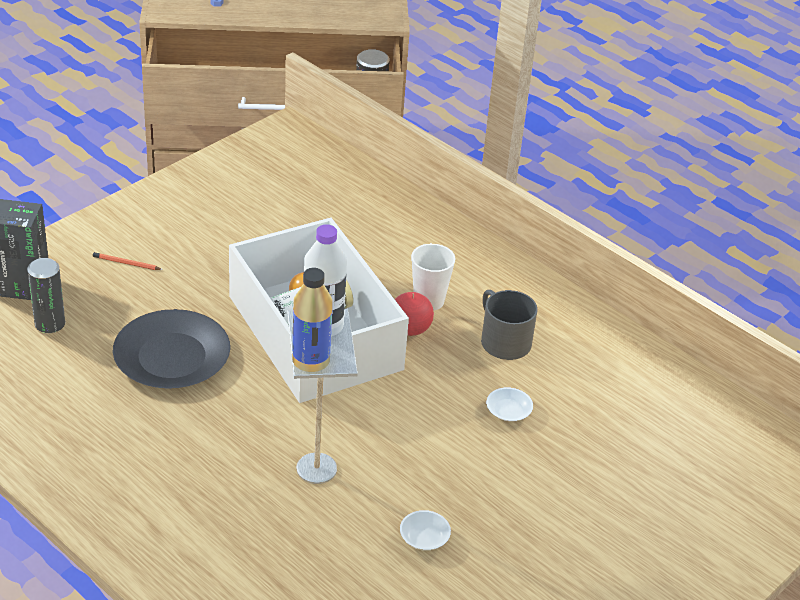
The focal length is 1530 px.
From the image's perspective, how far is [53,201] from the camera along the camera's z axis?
14.013ft

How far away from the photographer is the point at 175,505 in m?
2.391

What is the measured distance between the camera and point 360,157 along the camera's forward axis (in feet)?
10.250

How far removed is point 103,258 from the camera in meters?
2.825

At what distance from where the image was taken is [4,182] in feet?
14.182

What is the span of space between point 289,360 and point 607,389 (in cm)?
55.4

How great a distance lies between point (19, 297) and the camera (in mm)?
2730

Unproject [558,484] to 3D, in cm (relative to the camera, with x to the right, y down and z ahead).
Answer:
(25.6, 29.8, 247.5)

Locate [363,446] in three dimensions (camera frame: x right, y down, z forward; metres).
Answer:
(-0.060, 0.240, 2.511)

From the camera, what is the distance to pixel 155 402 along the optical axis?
8.393ft

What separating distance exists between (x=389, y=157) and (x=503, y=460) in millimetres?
821

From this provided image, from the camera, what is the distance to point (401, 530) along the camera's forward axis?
2.355m

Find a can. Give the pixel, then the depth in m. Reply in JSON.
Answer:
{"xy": [46, 295], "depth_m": 2.607}

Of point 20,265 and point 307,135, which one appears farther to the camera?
point 307,135

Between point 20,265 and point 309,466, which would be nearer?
point 309,466

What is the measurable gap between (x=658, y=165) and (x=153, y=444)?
248.9 cm

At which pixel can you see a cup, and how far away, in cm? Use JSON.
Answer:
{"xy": [432, 272], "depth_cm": 270.3}

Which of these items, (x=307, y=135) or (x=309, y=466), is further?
(x=307, y=135)

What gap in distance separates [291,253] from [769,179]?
223.4cm
